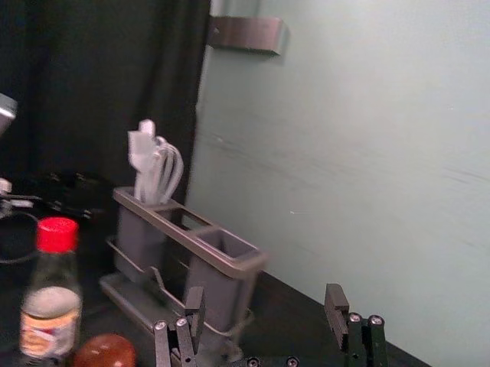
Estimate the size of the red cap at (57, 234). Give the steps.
Real span ~ 3.3 cm
Endpoints: (57, 217), (57, 252)
Apparent span = 252 - 217 = 35 px
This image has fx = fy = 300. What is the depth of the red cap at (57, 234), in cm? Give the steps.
Distance from the camera = focal length * real span / apparent span = 300 * 3.3 / 35 = 28.3 cm
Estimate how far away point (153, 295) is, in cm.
45.7
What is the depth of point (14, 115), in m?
0.366
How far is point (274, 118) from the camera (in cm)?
90.7
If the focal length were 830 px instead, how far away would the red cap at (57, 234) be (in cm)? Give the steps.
Distance from the camera = focal length * real span / apparent span = 830 * 3.3 / 35 = 78.3 cm
